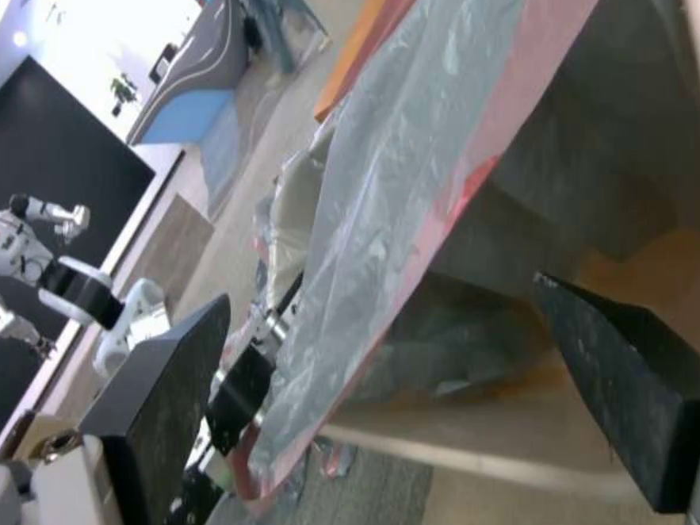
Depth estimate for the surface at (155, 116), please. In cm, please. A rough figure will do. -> 427 centimetres.
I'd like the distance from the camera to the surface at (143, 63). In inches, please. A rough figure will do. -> 176 inches.
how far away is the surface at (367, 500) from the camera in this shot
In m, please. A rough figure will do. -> 0.72 metres.
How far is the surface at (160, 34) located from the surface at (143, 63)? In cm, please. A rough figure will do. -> 32 centimetres.
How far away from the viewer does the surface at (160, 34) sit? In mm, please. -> 4518 millimetres.
